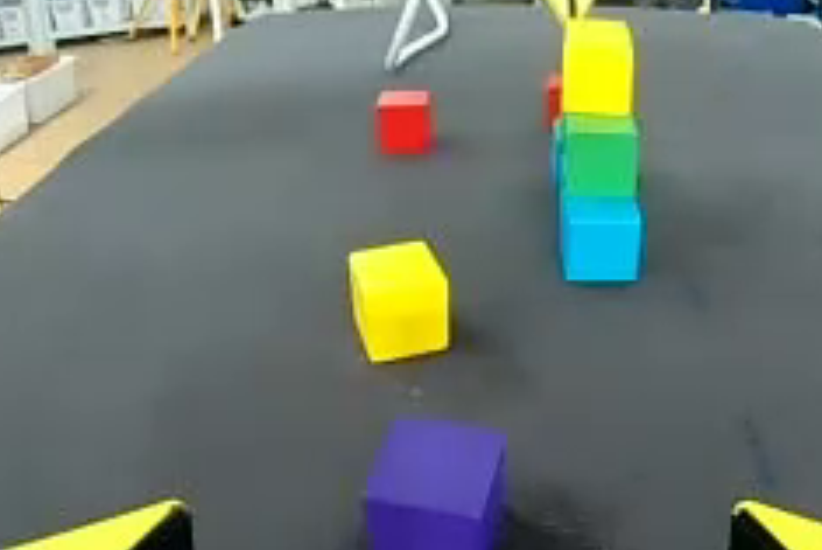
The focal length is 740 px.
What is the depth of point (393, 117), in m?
0.43
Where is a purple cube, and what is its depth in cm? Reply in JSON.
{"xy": [435, 502], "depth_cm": 16.7}
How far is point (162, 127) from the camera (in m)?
0.49
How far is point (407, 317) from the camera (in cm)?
25.7
